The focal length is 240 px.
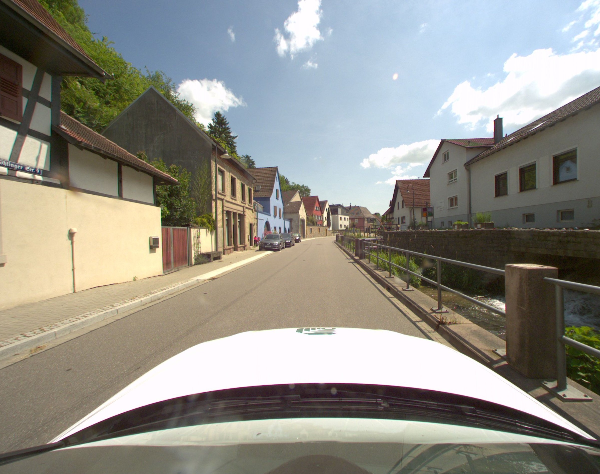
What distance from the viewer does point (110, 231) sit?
739cm

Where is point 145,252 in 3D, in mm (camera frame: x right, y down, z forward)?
(-5459, 545, 8958)

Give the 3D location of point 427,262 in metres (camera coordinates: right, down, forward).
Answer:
(5.63, 1.10, 10.44)

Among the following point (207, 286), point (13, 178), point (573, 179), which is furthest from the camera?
point (573, 179)

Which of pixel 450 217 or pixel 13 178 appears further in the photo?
pixel 450 217

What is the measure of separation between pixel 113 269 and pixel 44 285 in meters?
1.92

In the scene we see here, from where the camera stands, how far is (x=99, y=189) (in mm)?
7261

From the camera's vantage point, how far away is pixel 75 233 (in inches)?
245

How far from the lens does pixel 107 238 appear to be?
24.0 feet

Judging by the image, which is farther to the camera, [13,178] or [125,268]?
[125,268]

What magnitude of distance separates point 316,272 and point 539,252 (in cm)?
727

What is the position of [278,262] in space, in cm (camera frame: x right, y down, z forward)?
(-113, 137, 1334)

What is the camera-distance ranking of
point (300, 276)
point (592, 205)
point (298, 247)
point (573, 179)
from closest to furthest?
point (300, 276)
point (592, 205)
point (573, 179)
point (298, 247)

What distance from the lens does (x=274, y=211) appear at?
3666cm

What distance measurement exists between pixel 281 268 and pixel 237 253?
30.0 feet

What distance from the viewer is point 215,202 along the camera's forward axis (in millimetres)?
16068

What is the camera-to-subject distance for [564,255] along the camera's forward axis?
6053mm

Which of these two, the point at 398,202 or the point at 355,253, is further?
the point at 398,202

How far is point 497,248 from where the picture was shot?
8.07 m

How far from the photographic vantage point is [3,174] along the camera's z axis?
5034mm

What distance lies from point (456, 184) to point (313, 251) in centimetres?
1683

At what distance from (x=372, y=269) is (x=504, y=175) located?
19233mm

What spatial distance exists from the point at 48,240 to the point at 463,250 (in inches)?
487
